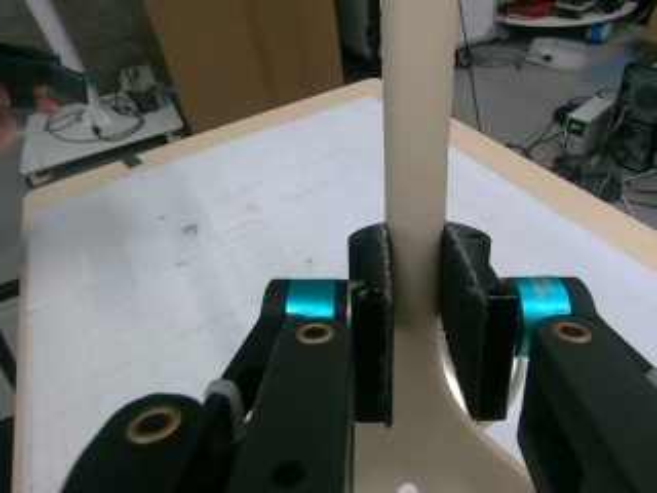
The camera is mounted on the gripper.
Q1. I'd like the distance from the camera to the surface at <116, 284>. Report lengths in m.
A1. 0.467 metres

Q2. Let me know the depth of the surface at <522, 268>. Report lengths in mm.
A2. 395 millimetres

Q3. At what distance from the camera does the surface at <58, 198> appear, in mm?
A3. 621 millimetres

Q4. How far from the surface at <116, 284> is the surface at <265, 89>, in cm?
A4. 172.9 centimetres

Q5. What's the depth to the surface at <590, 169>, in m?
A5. 1.537 metres

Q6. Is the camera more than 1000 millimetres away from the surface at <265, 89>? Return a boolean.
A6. true

